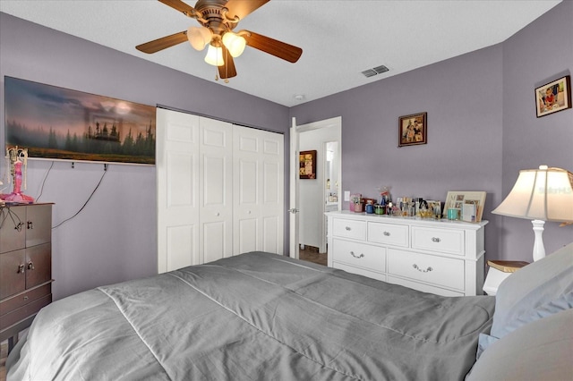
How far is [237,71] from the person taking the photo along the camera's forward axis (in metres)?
2.94

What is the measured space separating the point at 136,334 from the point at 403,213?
8.57ft

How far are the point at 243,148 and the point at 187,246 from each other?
1.43 metres

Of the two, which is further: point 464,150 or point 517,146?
point 464,150

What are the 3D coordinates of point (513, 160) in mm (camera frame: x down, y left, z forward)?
(-253, -1913, 2275)

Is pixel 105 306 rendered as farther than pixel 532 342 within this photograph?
Yes

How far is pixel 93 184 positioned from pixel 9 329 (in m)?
1.18

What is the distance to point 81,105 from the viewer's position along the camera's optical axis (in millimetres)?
2314

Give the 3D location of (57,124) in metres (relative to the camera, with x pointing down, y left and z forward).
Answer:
(-0.54, 1.87, 2.21)

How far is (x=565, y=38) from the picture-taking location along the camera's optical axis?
5.84 ft

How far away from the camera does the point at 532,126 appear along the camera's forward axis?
207cm

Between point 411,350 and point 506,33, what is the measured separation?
2.65m

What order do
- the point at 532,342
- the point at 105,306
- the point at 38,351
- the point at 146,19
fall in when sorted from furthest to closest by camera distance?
the point at 146,19 > the point at 105,306 > the point at 38,351 > the point at 532,342

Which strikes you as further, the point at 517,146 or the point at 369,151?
the point at 369,151

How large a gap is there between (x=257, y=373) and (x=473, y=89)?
2.97 m

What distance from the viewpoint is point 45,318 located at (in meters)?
1.20

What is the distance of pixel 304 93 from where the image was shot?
143 inches

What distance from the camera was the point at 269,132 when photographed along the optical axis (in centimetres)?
395

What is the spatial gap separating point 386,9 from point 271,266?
200cm

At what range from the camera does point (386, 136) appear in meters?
3.19

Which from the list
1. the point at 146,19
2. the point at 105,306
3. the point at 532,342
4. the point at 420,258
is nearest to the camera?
the point at 532,342

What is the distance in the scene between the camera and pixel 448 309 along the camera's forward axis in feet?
3.98

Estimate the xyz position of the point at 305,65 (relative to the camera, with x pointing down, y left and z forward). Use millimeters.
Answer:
(-1303, -201, 2816)
